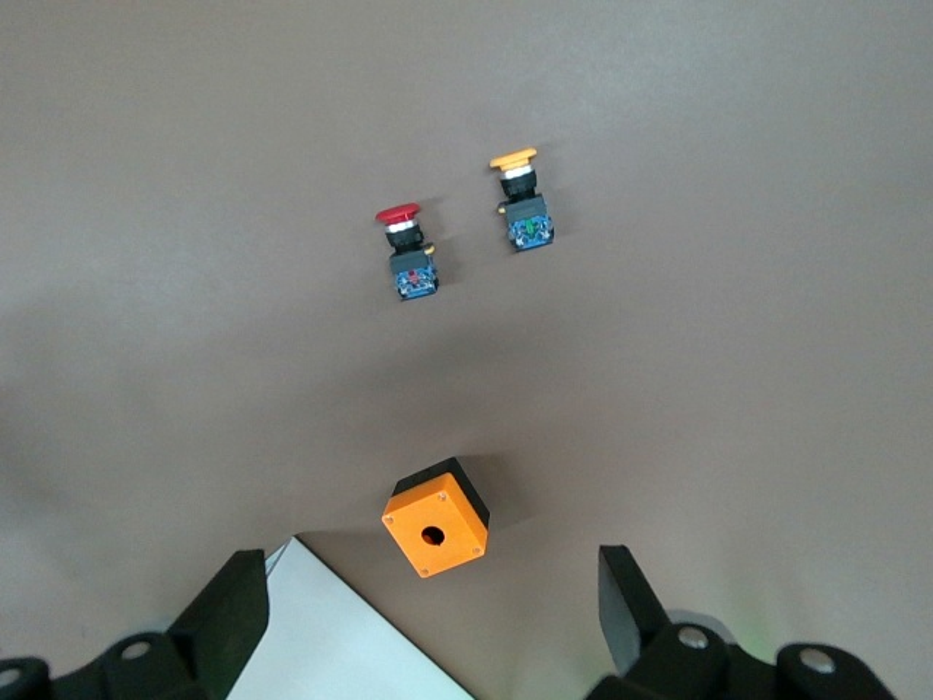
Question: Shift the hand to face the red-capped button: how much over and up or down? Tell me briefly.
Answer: 4.2 centimetres left and 14.0 centimetres up.

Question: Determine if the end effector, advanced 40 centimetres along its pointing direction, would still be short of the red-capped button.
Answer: No

